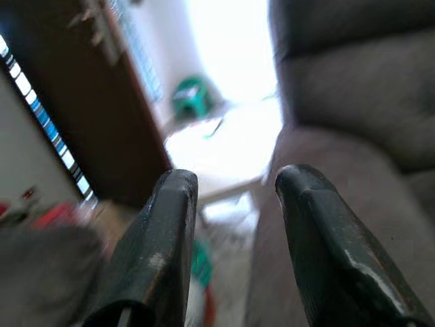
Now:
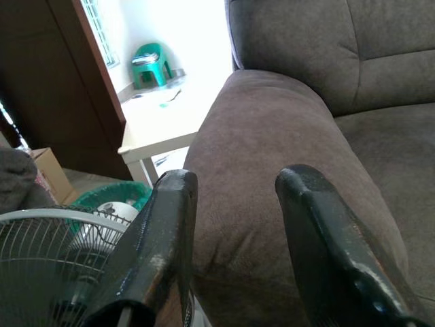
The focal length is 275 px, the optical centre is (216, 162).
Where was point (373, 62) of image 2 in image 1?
out of view
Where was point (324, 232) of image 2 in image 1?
on the gripper
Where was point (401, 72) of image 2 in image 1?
out of view
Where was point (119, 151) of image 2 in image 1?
hidden
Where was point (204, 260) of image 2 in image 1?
out of view
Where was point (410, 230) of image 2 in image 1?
out of view
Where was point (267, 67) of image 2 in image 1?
[324, 124]
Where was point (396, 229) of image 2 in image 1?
out of view
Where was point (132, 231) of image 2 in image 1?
on the gripper
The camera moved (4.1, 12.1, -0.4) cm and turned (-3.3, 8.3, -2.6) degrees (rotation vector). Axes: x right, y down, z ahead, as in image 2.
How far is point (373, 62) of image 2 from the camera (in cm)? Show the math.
Match in image 1: out of view, so can't triangulate
Depth ~ 65.1 cm
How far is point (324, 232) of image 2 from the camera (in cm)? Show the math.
Match in image 1: it moves with the camera, so can't triangulate
Depth ~ 6.4 cm
